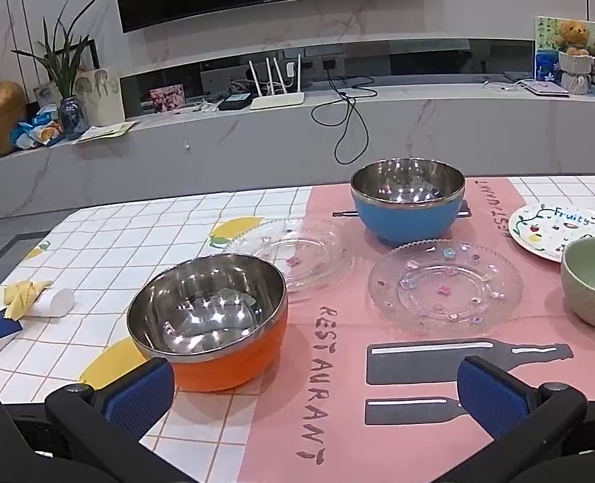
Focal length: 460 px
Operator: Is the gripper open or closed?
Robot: Open
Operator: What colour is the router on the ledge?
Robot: The router is white.
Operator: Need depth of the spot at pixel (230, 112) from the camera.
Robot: Approximately 161 cm.
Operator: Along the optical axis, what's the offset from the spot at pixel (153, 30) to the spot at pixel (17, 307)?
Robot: Approximately -125 cm.
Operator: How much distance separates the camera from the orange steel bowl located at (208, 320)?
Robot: Approximately 37 cm.
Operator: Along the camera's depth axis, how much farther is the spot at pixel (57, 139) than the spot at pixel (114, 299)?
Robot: Approximately 128 cm.
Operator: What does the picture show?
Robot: A gripper reaches over a table with a patterned tablecloth holding several bowls and plates, with a router and a plant on a ledge behind.
